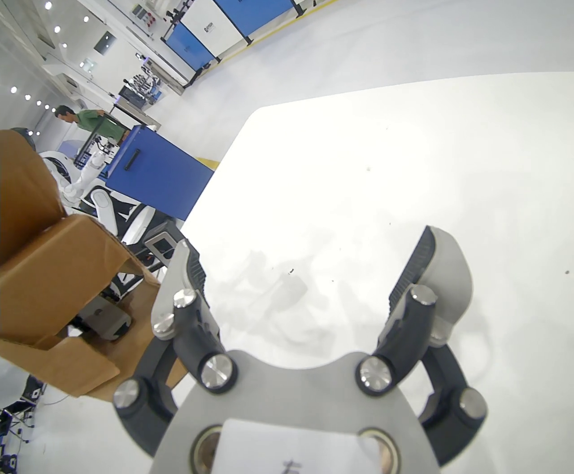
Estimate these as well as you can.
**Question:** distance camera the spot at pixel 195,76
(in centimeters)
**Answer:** roughly 490.0cm

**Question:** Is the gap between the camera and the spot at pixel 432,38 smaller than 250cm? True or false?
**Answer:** true

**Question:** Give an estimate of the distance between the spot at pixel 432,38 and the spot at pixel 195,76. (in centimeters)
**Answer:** roughly 533.9cm

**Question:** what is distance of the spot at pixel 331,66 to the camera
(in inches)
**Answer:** roughly 72.2in

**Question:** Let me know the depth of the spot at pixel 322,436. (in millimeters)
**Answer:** roughly 43mm

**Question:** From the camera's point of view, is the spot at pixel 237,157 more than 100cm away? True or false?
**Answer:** false

